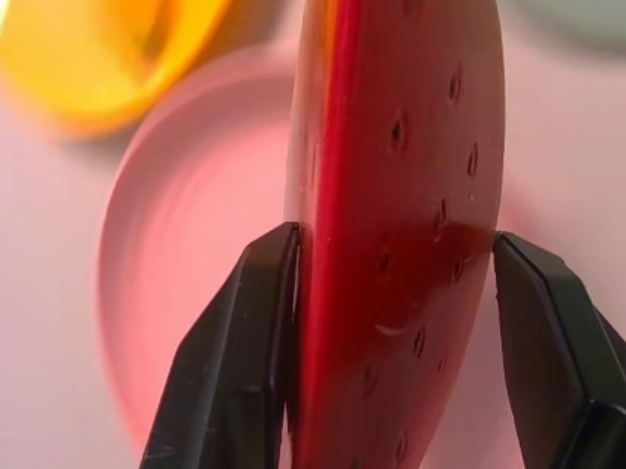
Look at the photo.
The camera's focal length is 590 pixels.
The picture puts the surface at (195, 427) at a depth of 8 cm.
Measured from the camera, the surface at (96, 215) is 30 cm away.
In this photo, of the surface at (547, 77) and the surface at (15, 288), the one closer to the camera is the surface at (547, 77).
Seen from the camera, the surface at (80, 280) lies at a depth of 32 cm.
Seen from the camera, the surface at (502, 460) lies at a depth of 19 cm.
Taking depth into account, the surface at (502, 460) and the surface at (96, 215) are 22 cm apart.
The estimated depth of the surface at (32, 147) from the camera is 33 cm.
